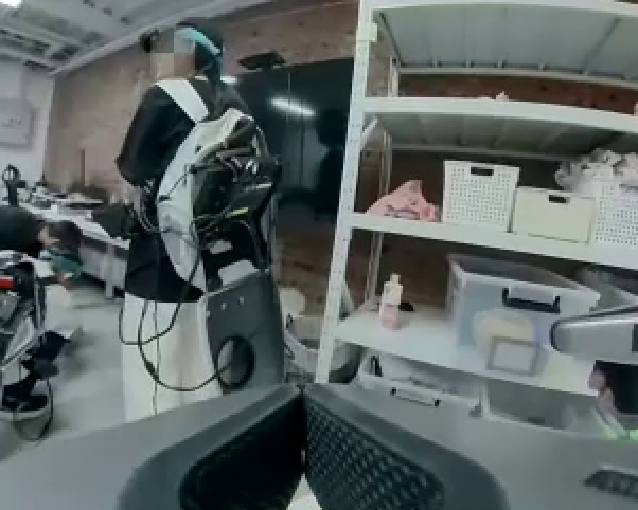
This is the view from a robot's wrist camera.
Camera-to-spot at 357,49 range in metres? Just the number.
1.05
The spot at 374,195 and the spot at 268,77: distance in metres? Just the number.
0.82
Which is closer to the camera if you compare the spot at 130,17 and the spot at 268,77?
spot at 268,77
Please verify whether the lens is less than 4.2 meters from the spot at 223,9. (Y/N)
Y.
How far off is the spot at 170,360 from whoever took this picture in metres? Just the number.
0.84
